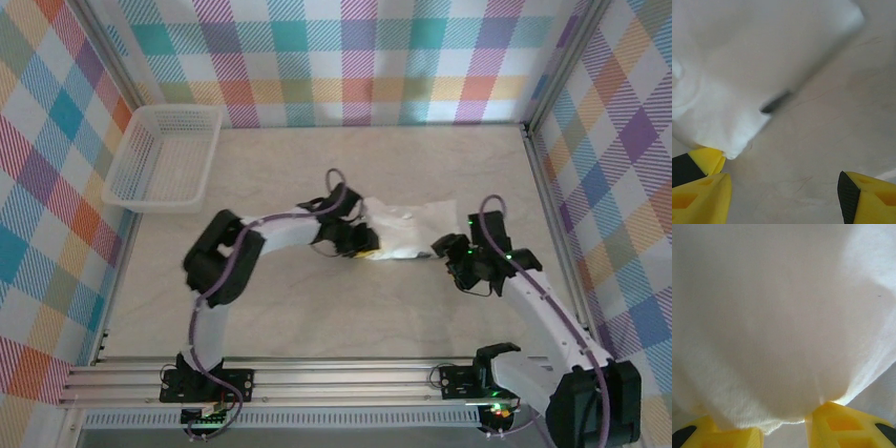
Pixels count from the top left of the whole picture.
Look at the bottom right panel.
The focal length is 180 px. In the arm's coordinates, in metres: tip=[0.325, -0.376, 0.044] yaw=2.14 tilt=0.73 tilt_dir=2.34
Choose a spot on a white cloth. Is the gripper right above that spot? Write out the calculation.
White cloth: pixel (776, 317)
Going straight down, the gripper lands at: (784, 405)
Error right in the image: about 0.014 m, ignoring height (the point only appears left of the landing spot because of the viewpoint)
Error up in the image: about 0.040 m
Image right, in the arm's axes = (cos(yaw), sin(yaw)) = (cos(2.14), sin(2.14)) = (-0.539, 0.842)
Image up, in the arm's axes = (-sin(yaw), cos(yaw)) = (-0.842, -0.539)
Move = error right * image right + error up * image up = 0.014 * (-0.539, 0.842) + 0.040 * (-0.842, -0.539) = (-0.041, -0.010) m
New position = tip + move = (0.325, -0.376) + (-0.041, -0.010) = (0.284, -0.386) m
Length of the move = sqrt((-0.041)^2 + (-0.010)^2) = 0.042 m
Lined up (within 0.02 m)? 0.042 >= 0.02, so no
